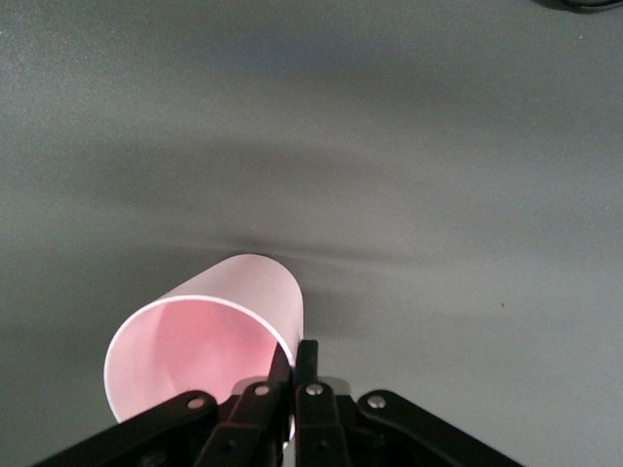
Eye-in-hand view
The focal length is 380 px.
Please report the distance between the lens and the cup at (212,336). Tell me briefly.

From the lens, the cup at (212,336) is about 19.8 cm away.

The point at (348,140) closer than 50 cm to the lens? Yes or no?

Yes.

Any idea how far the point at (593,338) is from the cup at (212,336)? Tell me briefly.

As the crow flies, the point at (593,338) to the cup at (212,336) is 24.2 cm.

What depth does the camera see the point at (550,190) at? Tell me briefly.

The point at (550,190) is at a depth of 21.5 cm.

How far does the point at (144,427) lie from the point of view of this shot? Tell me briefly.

The point at (144,427) is at a depth of 10.0 cm.

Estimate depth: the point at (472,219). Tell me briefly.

In this image, the depth of the point at (472,219) is roughly 21.7 cm.

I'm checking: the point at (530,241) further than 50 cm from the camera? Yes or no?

No.

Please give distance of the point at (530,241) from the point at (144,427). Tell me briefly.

The real-world distance between the point at (530,241) and the point at (144,427) is approximately 21.9 cm.

